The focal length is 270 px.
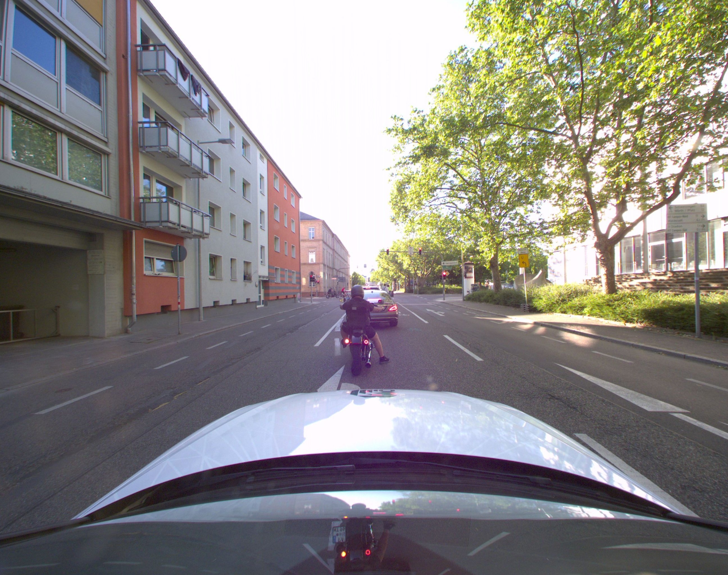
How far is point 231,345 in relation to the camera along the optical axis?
26.0 feet

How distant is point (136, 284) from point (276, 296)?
564 inches

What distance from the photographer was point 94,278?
29.1 ft

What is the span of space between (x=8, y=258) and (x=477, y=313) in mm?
19456

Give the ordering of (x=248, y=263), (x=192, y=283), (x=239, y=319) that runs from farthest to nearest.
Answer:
(x=248, y=263)
(x=239, y=319)
(x=192, y=283)

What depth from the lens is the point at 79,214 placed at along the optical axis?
730 centimetres

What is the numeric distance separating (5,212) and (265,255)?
50.2 feet

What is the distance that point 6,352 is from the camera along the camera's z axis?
6.80 m

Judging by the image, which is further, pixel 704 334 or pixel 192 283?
pixel 192 283

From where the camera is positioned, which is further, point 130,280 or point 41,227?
point 130,280

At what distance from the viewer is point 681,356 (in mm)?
5976

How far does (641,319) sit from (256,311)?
19164mm

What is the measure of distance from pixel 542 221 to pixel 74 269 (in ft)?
76.3

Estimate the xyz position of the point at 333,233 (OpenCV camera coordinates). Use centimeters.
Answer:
(-773, -1133, 5938)

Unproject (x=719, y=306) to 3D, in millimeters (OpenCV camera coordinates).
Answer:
(9333, 540, 7252)

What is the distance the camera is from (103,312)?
29.1ft

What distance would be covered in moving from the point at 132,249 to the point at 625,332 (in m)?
16.4

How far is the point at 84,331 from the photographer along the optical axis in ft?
29.7

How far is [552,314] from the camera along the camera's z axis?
516 inches

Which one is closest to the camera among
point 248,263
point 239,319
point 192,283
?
point 192,283

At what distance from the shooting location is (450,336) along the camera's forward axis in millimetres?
8211

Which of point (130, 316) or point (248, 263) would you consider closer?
point (130, 316)

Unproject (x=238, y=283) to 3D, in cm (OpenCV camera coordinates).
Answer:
(-827, -16, 1731)
